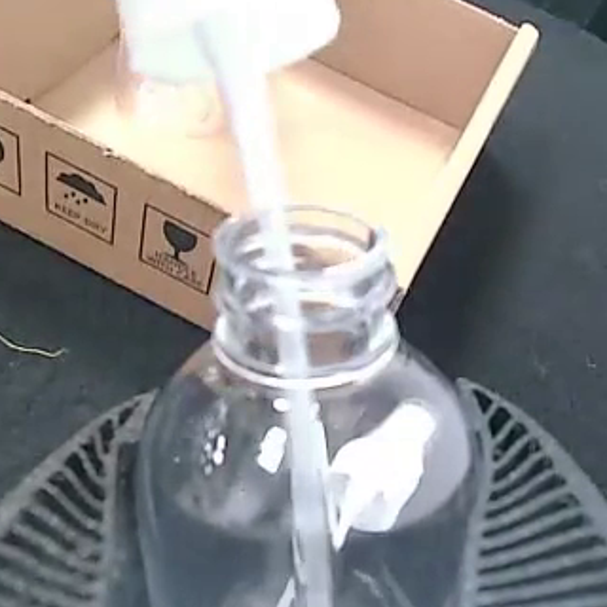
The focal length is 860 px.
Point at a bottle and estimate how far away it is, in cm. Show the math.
Pixel: (213, 486)
Edges: (137, 475), (480, 475)
Apparent size = 480 - 137 = 343 px
Physical size: about 4.3 cm
Distance from the camera = focal length * physical size / apparent size = 860 * 4.3 / 343 = 10.8 cm
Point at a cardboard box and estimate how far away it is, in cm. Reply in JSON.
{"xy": [6, 67], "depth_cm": 27.1}
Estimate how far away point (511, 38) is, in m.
0.30
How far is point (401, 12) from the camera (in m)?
0.32
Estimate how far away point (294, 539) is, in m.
0.10
